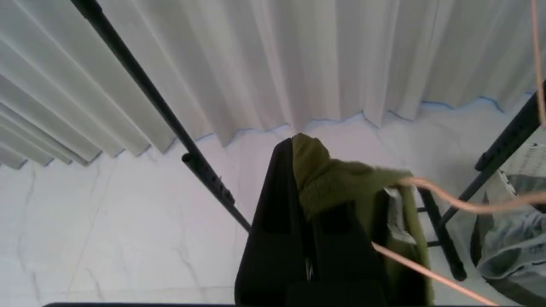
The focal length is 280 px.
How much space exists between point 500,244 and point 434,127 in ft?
2.689

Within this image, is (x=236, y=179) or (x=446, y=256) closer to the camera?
(x=446, y=256)

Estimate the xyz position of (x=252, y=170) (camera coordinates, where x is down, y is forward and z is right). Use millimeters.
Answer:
(75, 1460, -105)

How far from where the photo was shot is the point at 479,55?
113.1 cm

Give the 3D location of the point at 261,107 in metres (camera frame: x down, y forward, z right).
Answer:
(-0.252, 1.424, -0.054)

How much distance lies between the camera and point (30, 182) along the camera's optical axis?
1.739 meters

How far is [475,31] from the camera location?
1061mm

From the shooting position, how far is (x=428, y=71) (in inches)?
45.32

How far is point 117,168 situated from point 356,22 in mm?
1513

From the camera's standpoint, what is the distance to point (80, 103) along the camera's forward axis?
1.315 m

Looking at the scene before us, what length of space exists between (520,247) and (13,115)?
2.079m

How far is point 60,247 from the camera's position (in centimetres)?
143.2

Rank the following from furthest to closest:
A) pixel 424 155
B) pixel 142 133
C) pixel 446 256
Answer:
pixel 142 133
pixel 424 155
pixel 446 256

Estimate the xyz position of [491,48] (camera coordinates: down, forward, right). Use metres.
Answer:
(-0.441, 1.112, 0.895)

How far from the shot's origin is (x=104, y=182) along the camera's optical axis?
1615mm

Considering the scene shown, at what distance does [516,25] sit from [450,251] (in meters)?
0.906

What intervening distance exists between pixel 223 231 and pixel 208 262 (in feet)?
0.489

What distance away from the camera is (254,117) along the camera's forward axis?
1492 mm

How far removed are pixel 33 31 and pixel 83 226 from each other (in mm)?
972

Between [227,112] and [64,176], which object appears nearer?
[227,112]

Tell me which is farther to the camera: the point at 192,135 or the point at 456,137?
the point at 192,135

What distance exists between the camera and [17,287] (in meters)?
1.341

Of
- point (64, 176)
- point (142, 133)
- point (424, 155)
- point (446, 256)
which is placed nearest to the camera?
point (446, 256)
